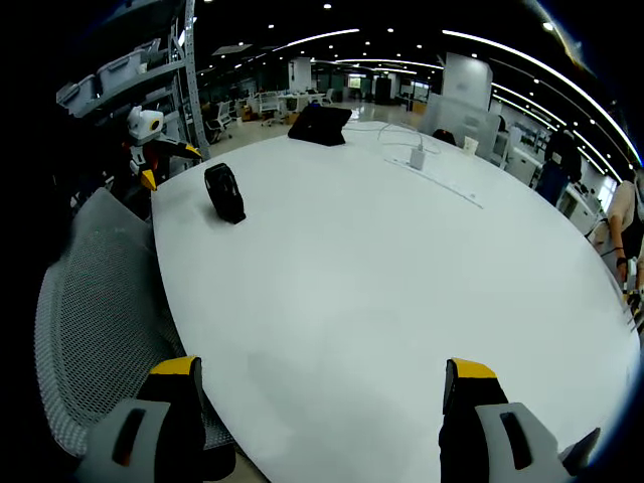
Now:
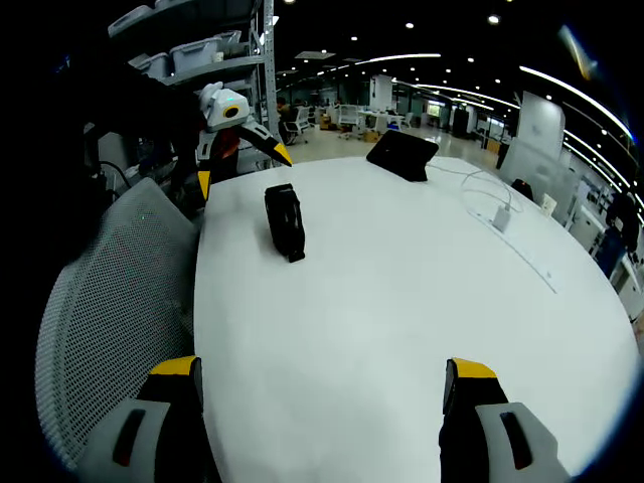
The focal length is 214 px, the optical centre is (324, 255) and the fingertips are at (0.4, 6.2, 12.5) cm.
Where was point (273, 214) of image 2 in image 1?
[213, 188]
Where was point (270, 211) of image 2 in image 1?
[210, 188]
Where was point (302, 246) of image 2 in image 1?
[242, 208]
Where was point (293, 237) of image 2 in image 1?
[233, 203]
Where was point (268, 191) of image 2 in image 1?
[206, 172]
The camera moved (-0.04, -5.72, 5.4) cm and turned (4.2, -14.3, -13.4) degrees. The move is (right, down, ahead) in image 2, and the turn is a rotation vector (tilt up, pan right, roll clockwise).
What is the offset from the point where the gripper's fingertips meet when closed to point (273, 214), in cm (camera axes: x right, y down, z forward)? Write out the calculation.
Match in image 1: (213, 188)
Lens distortion: too large to triangulate
Depth by eye ~ 29.4 cm
Right of the camera ~ -7.2 cm
Down from the camera ~ -5.8 cm
From the fingertips = (right, down, depth) - fingertips = (-7.2, -5.8, 29.4) - (0.4, 6.2, 12.5) = (-7.6, -12.0, 16.9) cm
Between the fingers? no
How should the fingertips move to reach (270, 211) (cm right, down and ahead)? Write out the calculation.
Match in image 1: (210, 188)
Lens distortion: too large to triangulate
Depth by eye ~ 29.6 cm
Right of the camera ~ -7.8 cm
Down from the camera ~ -6.3 cm
From the fingertips = (right, down, depth) - fingertips = (-7.8, -6.3, 29.6) - (0.4, 6.2, 12.5) = (-8.2, -12.5, 17.1) cm
Between the fingers? no
